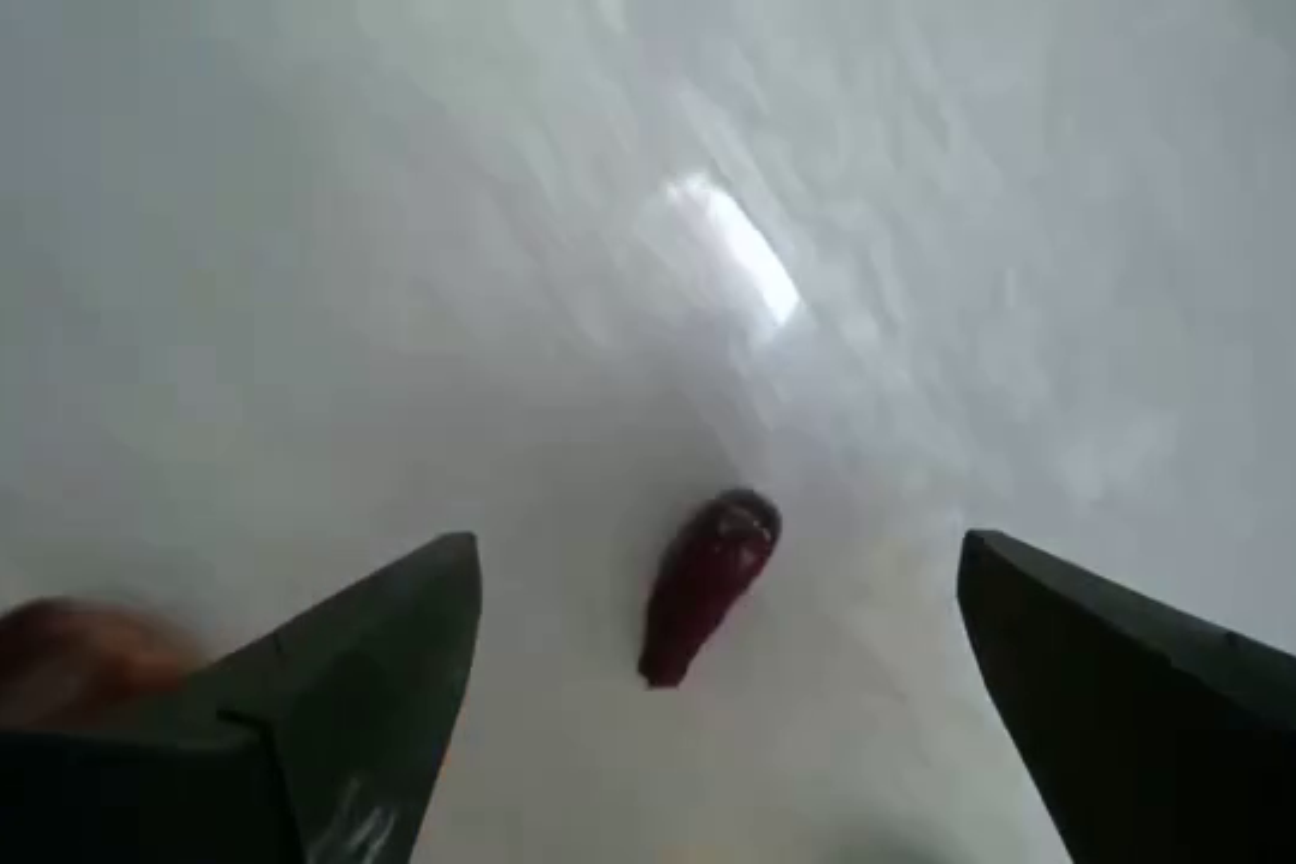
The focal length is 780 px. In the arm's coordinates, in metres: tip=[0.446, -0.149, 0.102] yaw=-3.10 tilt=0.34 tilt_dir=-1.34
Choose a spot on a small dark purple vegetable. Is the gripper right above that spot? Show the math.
Small dark purple vegetable: pixel (709, 584)
Going straight down, the gripper lands at: (711, 498)
Offset right in the picture ≈ 0.000 m
Offset up in the picture ≈ -0.020 m
Picture right, in the arm's axes = (cos(yaw), sin(yaw)) = (cos(-3.10), sin(-3.10)) = (-0.999, -0.042)
Picture up, in the arm's axes = (-sin(yaw), cos(yaw)) = (0.042, -0.999)
Move = offset right * picture right + offset up * picture up = 0.000 * (-0.999, -0.042) + (-0.020) * (0.042, -0.999) = (-0.001, 0.020) m
Target = tip + move = (0.446, -0.149) + (-0.001, 0.020) = (0.445, -0.129) m
Distance to move = sqrt((-0.001)^2 + 0.020^2) = 0.02002 m
Lined up (within 0.02 m)? 0.02002 >= 0.02, so no
